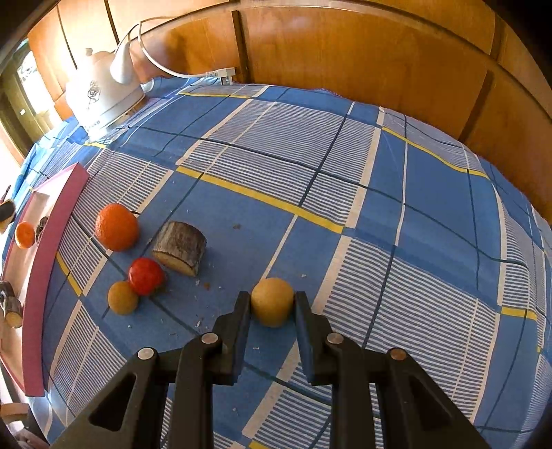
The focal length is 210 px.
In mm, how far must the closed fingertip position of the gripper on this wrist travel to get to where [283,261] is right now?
26

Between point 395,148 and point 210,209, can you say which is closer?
point 210,209

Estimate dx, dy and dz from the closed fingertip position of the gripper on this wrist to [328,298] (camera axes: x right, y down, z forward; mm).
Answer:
(35, -1, -3)

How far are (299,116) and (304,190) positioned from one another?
0.383 feet

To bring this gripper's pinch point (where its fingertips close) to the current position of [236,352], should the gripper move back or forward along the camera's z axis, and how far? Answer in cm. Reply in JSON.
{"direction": "back", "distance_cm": 5.4}

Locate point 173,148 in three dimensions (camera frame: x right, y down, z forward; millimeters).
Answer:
(-111, -105, 206)

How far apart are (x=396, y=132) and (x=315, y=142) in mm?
112

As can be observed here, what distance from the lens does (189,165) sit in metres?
0.190

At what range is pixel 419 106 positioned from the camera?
20.9cm

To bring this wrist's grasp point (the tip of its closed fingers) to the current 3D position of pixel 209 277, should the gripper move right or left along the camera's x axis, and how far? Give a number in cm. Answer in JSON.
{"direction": "left", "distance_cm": 4.3}

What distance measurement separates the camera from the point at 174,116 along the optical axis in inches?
9.61

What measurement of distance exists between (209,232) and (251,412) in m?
0.128

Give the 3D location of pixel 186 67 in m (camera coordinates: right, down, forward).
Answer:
(-0.181, -0.368, 0.309)

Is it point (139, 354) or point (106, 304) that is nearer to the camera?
point (139, 354)

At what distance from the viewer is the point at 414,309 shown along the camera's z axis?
0.378 ft

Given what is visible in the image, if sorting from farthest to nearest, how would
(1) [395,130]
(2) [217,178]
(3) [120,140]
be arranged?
(3) [120,140] → (1) [395,130] → (2) [217,178]

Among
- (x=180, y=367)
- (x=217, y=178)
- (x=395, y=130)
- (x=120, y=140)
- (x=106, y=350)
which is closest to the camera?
(x=180, y=367)

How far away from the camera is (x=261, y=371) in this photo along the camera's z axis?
10.8cm

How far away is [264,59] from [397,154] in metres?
0.268

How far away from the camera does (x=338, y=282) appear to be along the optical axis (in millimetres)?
130

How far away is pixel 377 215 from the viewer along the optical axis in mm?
150

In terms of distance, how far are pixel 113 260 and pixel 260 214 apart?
0.442ft

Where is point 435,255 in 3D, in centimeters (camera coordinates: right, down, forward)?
(12.9, 1.1, 13.0)

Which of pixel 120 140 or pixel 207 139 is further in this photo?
pixel 120 140

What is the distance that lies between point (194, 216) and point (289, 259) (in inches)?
3.28

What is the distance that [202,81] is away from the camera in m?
0.315

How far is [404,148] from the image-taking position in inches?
7.34
